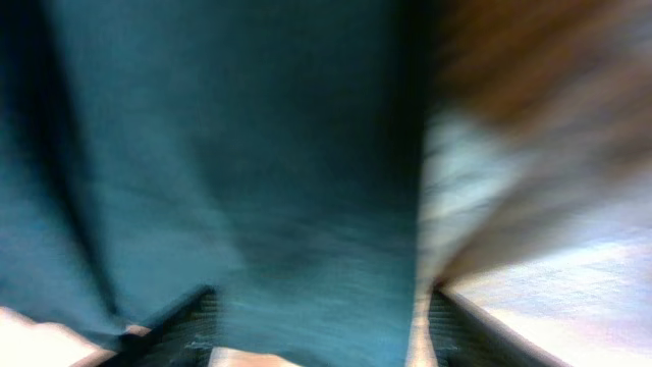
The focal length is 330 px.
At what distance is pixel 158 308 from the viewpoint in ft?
0.536

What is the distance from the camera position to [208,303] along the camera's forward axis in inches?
3.45

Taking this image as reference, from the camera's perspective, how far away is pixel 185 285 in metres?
0.145

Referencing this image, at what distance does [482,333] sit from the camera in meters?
0.066
